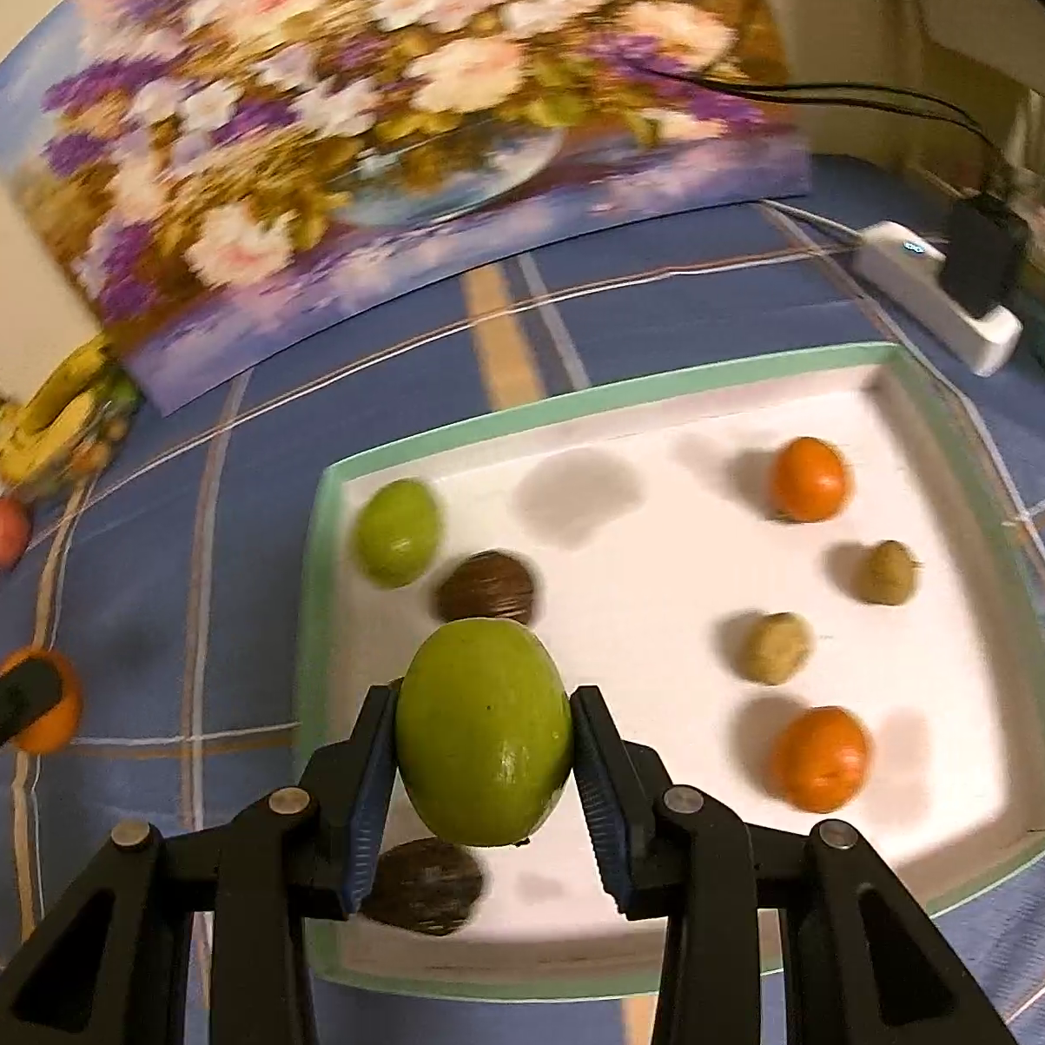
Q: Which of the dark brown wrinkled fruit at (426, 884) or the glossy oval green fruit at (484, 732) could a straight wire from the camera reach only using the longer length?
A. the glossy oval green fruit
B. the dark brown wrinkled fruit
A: B. the dark brown wrinkled fruit
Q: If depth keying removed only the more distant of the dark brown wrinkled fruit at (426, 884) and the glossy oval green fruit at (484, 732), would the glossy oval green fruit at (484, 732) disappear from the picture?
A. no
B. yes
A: A. no
